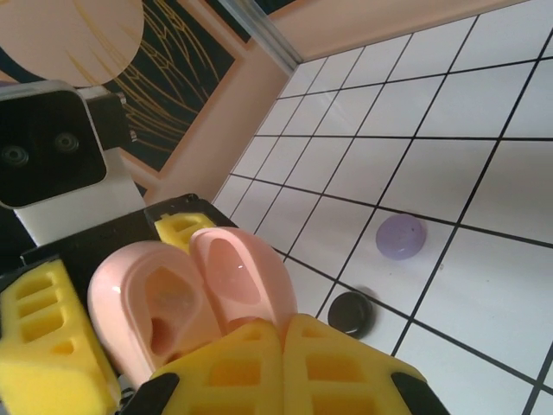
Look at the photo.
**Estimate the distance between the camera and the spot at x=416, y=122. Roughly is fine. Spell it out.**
Forty-three centimetres.

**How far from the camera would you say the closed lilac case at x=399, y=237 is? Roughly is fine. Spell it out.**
Thirty-four centimetres.

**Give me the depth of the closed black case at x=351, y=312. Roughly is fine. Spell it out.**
Thirty-four centimetres.

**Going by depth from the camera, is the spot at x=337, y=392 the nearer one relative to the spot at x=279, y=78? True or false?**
True.

